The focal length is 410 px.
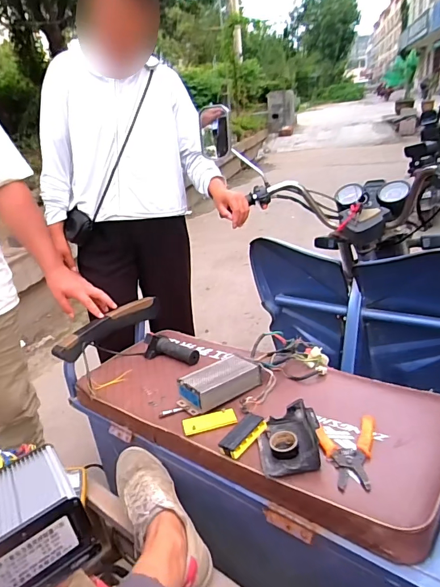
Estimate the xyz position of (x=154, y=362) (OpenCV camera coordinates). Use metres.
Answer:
(-0.158, 0.167, 0.988)

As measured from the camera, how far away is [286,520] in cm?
59.9

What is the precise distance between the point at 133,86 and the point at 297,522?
117.9 cm

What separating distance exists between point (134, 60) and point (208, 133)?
0.81 meters

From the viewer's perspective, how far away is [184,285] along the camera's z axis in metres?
1.42

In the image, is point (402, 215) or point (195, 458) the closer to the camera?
point (195, 458)

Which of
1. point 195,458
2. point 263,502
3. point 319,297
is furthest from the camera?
point 319,297

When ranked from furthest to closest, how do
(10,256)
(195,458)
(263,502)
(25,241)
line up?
(10,256)
(25,241)
(195,458)
(263,502)

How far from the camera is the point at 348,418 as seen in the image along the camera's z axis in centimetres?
75.1

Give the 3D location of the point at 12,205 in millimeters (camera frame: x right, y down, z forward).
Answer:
(-522, -221, 1021)

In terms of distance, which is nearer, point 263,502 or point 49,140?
point 263,502

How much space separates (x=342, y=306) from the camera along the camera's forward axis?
1223 mm

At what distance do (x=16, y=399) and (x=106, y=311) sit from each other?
14.49 inches

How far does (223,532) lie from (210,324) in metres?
1.81

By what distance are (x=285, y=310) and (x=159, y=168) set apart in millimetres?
616

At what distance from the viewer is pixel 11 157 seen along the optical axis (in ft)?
3.27

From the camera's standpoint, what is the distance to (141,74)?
47.68 inches

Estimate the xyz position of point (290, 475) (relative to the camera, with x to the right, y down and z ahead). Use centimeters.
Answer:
(10.2, 26.1, 59.0)

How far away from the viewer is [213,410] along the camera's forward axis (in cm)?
76.5

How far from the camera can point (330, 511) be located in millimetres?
560

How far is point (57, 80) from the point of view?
3.814 ft

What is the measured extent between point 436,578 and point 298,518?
17.6 centimetres

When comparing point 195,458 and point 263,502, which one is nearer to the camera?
point 263,502
